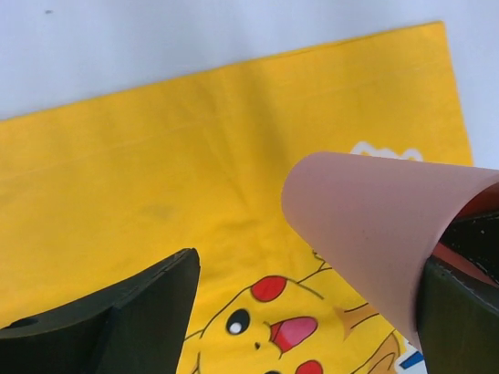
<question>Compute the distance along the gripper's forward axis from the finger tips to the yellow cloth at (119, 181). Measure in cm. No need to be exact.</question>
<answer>The remaining forward travel before the fingers are even with the yellow cloth at (119, 181) is 14 centimetres.</answer>
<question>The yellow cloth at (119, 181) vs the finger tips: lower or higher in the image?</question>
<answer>In the image, the yellow cloth at (119, 181) appears higher than the finger tips.</answer>
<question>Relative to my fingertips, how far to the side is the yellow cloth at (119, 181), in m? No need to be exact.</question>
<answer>Centering the tool tip on the yellow cloth at (119, 181) calls for a sideways translation of 0.16 metres to the left.</answer>
